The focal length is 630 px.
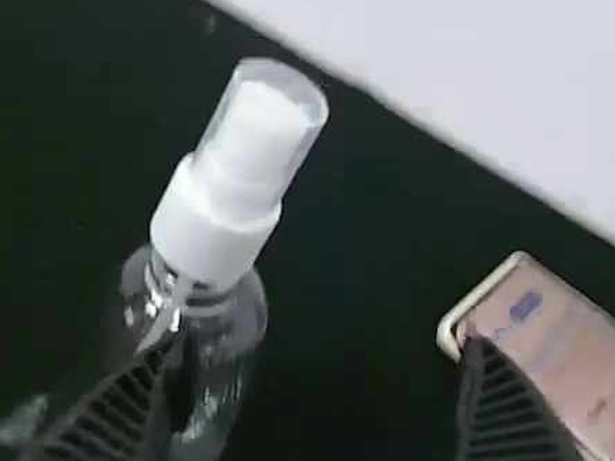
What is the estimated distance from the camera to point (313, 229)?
290 mm

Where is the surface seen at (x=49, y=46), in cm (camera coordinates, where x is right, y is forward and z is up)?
(-14.2, 34.2, 10.1)

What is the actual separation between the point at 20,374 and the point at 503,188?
0.260m

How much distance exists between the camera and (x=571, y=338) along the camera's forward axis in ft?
0.892

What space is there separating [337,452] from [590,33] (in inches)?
9.76

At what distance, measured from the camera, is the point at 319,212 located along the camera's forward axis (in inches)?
11.83

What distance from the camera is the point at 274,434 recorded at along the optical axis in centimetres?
21.4

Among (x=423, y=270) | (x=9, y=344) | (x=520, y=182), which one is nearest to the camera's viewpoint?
(x=9, y=344)

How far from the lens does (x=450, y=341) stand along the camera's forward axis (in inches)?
10.14

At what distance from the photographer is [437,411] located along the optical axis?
23.6 cm

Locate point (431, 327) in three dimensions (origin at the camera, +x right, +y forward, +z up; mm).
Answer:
(52, 267, -41)

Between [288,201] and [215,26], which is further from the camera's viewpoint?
[215,26]

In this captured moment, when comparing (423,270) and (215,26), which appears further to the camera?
(215,26)

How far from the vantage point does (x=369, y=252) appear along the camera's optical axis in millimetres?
290

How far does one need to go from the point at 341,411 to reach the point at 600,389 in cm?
10.7

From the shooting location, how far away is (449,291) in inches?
11.27

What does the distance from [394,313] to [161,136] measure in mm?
141
